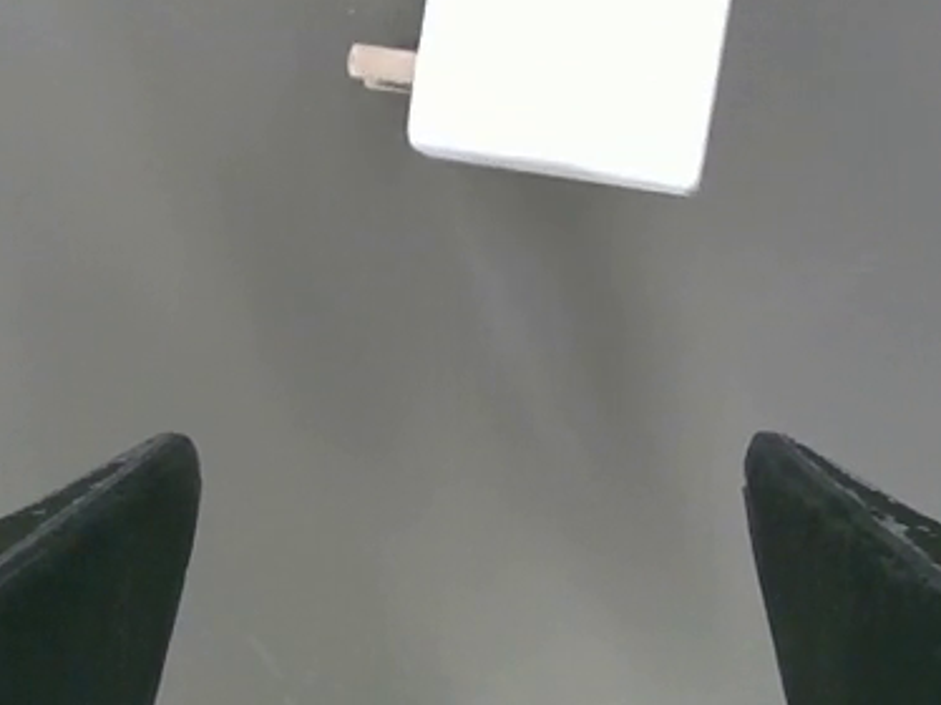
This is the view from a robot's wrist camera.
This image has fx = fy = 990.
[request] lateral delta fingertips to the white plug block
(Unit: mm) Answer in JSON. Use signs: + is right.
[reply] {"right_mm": 19}
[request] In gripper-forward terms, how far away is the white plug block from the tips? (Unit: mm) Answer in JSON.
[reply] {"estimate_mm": 77}
